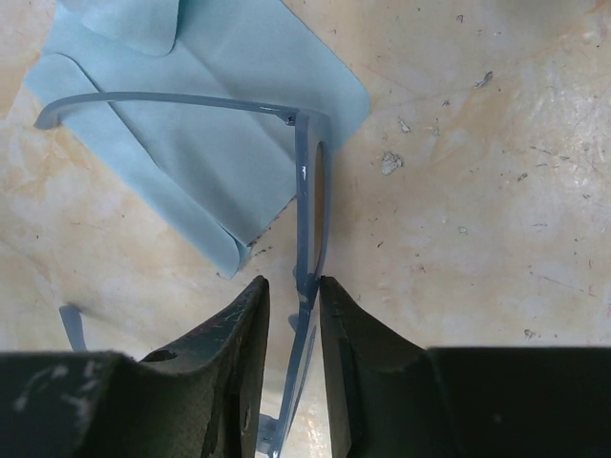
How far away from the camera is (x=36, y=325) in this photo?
0.23 metres

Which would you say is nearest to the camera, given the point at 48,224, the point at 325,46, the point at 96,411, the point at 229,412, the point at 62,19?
the point at 96,411

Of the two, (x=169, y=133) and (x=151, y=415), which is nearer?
(x=151, y=415)

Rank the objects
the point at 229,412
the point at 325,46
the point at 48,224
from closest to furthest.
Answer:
1. the point at 229,412
2. the point at 325,46
3. the point at 48,224

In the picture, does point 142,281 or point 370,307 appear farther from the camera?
point 142,281

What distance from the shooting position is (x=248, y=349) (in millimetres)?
78

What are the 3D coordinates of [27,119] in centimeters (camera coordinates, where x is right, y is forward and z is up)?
(-14.2, 18.9, 5.7)

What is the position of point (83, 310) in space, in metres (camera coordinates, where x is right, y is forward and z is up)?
(-0.129, 0.216, -0.046)

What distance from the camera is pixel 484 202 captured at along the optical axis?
14.3 centimetres

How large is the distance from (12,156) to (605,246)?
0.28 metres

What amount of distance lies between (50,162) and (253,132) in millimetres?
117

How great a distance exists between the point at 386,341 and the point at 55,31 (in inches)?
7.70

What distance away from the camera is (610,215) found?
0.435 ft

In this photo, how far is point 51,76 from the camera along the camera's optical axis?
0.575 ft

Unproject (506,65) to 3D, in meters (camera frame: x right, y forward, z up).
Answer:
(0.070, 0.128, 0.058)

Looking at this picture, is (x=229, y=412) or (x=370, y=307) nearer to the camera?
(x=229, y=412)

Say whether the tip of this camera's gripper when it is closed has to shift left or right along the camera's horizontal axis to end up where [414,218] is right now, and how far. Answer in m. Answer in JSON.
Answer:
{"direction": "right", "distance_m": 0.048}

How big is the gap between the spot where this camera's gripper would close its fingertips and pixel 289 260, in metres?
0.02

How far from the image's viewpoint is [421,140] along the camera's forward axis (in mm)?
142

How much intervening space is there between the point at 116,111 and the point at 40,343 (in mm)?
162

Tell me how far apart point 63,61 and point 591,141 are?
0.724ft

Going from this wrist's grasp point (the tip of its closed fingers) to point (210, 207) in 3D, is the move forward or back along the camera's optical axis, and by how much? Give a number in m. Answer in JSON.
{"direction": "forward", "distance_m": 0.022}

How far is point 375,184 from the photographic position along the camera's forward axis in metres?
0.15

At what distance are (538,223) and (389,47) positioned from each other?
0.09 meters

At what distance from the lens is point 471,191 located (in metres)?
0.14

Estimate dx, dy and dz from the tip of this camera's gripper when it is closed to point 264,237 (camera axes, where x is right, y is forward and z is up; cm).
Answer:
(-1.5, 2.2, 1.8)

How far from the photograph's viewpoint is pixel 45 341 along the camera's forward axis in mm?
233
